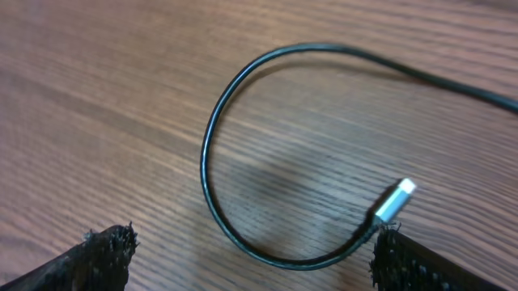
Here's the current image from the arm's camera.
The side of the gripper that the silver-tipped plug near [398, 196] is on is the right.
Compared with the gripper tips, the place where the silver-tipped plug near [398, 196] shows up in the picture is higher.
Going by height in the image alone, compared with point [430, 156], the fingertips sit lower.
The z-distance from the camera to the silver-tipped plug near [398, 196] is 14.3 cm.
